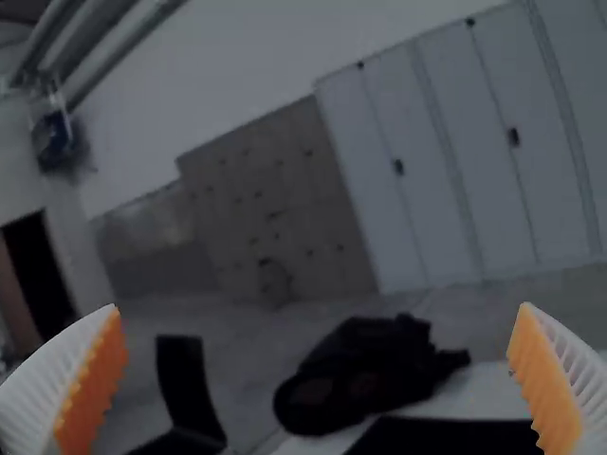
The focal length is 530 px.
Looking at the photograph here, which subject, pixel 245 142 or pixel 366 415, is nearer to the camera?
pixel 366 415

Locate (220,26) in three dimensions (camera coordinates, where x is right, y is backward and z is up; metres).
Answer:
(-0.866, -4.619, 2.035)

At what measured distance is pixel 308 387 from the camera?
120.4 centimetres

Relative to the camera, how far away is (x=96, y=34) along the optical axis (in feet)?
18.254

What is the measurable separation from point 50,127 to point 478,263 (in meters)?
5.816

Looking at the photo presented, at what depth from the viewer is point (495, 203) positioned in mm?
3607

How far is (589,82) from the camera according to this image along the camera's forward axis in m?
2.802

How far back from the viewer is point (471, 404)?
1093 mm

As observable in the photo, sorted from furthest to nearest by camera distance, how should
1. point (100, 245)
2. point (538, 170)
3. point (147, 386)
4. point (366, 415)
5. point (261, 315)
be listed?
point (100, 245) > point (261, 315) > point (147, 386) > point (538, 170) > point (366, 415)

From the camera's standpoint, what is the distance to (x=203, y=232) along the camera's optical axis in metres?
5.885

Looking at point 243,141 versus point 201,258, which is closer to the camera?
point 243,141

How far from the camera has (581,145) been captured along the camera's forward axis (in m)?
3.015

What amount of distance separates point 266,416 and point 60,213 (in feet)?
17.885

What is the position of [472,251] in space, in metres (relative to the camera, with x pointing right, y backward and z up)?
(1.246, -3.876, -0.110)

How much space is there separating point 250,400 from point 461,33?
9.595 ft

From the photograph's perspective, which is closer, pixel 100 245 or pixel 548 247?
pixel 548 247

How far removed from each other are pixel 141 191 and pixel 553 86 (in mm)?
5094

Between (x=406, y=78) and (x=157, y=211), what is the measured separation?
3.853 m

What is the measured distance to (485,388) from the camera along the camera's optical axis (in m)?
1.134

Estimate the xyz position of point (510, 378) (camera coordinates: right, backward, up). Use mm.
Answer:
(475, -1122, -336)

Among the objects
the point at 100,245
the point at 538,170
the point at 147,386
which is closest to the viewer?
the point at 538,170

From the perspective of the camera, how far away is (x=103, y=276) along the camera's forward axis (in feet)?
25.441

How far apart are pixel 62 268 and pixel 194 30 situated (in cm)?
418.5
